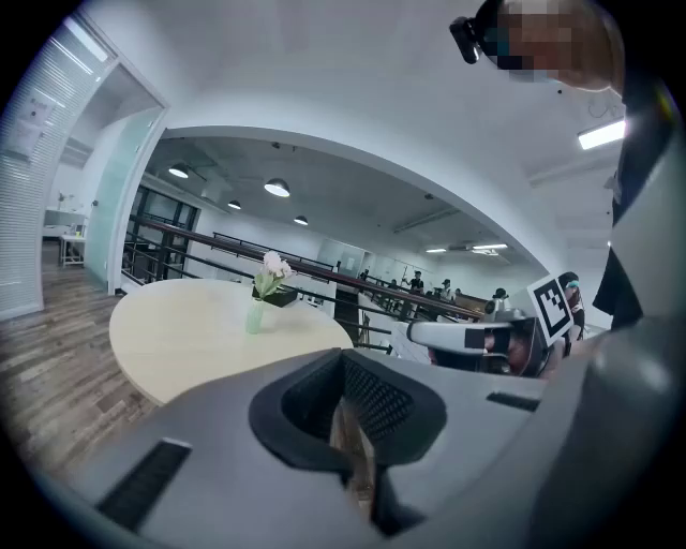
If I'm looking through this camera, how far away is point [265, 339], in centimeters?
51.0 centimeters
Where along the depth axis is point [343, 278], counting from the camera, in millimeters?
1283 millimeters
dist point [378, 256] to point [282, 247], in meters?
3.616 meters
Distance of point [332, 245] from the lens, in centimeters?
587.9 centimeters
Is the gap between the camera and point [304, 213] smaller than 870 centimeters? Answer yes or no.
yes
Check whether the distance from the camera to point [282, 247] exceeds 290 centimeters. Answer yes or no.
yes
